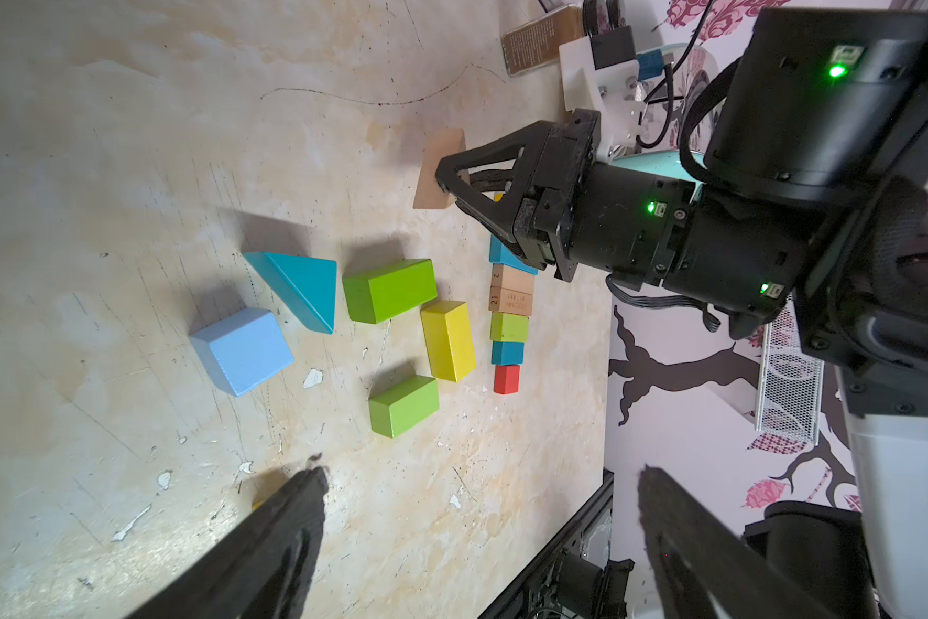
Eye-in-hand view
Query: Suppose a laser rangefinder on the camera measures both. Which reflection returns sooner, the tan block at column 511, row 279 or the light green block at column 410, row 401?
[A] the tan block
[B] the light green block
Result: B
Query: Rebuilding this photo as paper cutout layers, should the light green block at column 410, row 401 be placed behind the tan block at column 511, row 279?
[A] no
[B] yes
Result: A
